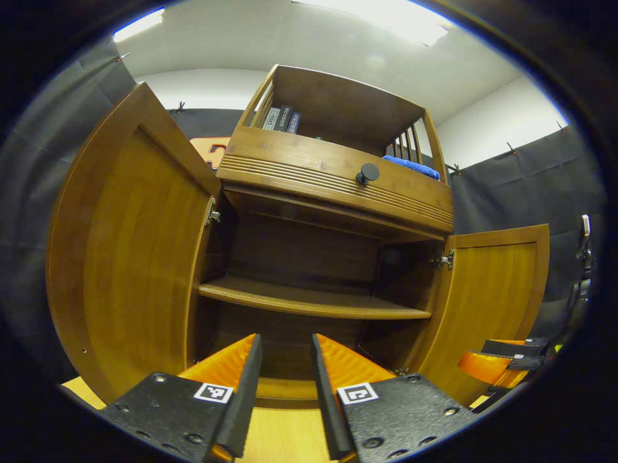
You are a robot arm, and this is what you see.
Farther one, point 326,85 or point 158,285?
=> point 326,85
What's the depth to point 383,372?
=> 7.9 centimeters
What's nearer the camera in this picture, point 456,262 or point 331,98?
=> point 456,262
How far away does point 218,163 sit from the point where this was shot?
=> 82.6 centimeters
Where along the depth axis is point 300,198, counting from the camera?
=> 37.6 centimeters
